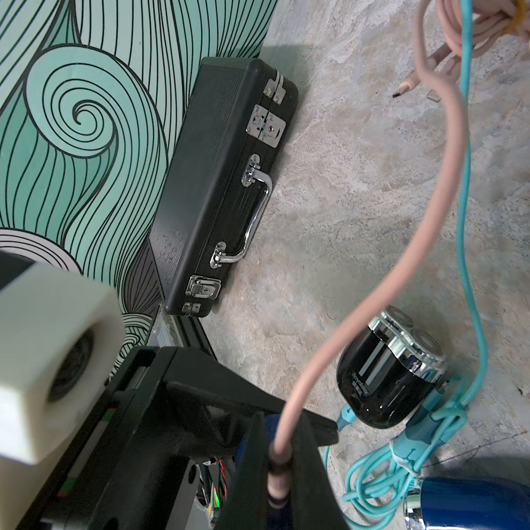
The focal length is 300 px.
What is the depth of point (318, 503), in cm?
6.2
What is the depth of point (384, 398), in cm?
18.7
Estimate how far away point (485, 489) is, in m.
0.148
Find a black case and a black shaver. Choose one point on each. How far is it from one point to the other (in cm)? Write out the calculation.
Black case: pixel (243, 102), depth ~ 30.9 cm
Black shaver: pixel (390, 370), depth ~ 18.2 cm
Gap across the image ~ 24.1 cm
Depth gap = 30.9 - 18.2 = 12.7 cm
Distance = sqrt(gap across the image**2 + depth gap**2) = sqrt(24.1**2 + 12.7**2) = 27.2 cm
